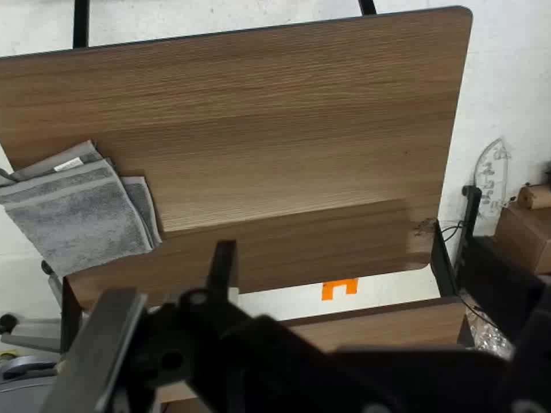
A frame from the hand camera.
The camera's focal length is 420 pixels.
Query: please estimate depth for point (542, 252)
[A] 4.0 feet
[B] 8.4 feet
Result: [A] 4.0 feet
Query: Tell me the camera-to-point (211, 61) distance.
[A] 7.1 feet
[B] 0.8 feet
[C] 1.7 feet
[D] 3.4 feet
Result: [C] 1.7 feet
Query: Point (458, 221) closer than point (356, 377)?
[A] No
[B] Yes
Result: [A] No
